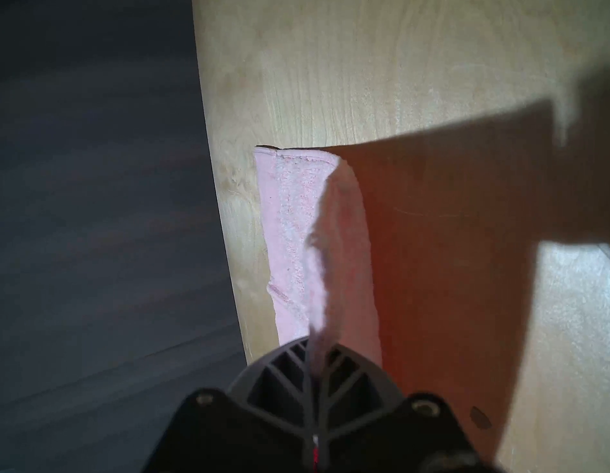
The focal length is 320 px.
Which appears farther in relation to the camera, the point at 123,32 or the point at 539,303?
the point at 123,32

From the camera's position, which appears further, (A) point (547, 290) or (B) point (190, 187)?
(B) point (190, 187)

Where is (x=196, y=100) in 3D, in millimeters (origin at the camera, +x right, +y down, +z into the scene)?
(-337, -423, 955)

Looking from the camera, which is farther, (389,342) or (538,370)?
(389,342)

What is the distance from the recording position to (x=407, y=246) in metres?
0.205

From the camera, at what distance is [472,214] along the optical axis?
0.525 ft

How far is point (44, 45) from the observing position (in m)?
0.681

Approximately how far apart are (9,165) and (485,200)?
1.088m

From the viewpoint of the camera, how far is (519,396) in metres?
0.155

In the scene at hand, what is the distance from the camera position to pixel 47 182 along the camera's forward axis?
31.93 inches

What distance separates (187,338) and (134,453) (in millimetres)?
653

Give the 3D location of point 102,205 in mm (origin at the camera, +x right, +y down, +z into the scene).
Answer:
(-616, -97, 917)

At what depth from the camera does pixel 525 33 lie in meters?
0.113

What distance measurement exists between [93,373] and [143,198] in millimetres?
692

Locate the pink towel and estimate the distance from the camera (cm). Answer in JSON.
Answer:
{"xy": [290, 236], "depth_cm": 30.7}

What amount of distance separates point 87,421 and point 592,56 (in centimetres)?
162.4

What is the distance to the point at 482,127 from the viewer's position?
0.470 feet

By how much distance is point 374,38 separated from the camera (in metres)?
0.184
